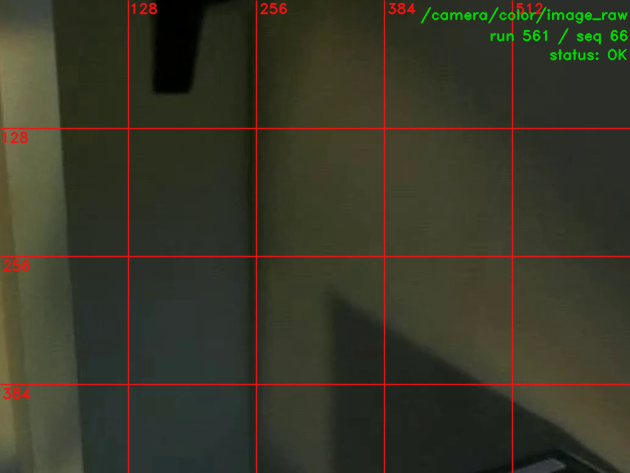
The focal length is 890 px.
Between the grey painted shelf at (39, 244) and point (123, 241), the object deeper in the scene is point (123, 241).
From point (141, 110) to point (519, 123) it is 319 millimetres.
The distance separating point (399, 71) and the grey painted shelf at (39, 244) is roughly 243 millimetres.
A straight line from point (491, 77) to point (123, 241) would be 343 millimetres long.
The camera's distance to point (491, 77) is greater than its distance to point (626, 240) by 52 millimetres.
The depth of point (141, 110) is 590 millimetres.
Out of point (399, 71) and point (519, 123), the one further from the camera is point (399, 71).
